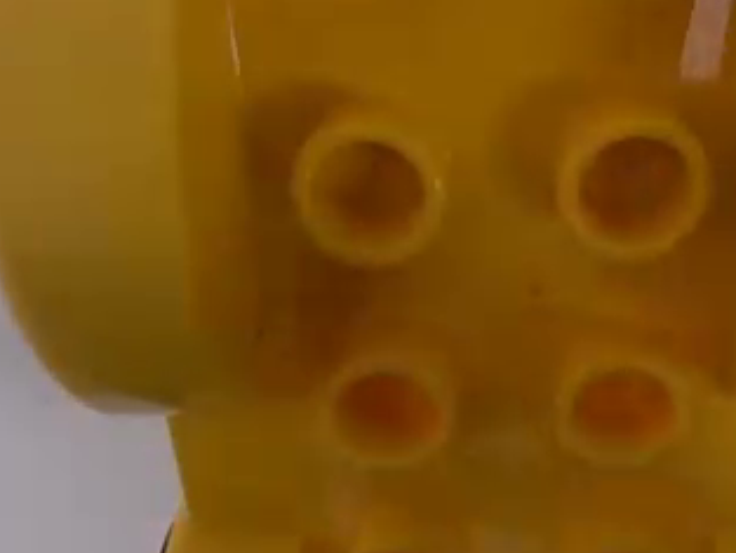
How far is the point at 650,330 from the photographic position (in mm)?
63

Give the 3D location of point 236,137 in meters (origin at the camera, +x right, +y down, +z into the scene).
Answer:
(-0.008, -0.009, 0.061)

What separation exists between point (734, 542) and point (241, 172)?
47 mm

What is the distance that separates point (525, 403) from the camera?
67 millimetres

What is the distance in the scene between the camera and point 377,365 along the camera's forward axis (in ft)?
0.212

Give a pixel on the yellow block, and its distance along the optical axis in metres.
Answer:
(499, 295), 0.064 metres

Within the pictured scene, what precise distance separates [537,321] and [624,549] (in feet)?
0.065

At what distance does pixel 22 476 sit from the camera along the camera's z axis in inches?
6.16

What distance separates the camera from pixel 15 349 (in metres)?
0.148

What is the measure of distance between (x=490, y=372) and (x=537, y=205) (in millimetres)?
13

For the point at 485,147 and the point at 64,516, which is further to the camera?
the point at 64,516

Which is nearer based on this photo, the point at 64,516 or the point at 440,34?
the point at 440,34

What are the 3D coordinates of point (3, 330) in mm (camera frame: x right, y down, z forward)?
(-54, 8, 147)

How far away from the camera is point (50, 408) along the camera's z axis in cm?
15.1

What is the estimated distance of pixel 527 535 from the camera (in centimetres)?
7.1

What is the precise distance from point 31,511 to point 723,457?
0.412ft

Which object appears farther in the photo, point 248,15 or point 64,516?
point 64,516

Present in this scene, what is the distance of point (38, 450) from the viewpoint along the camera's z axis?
15.4 cm
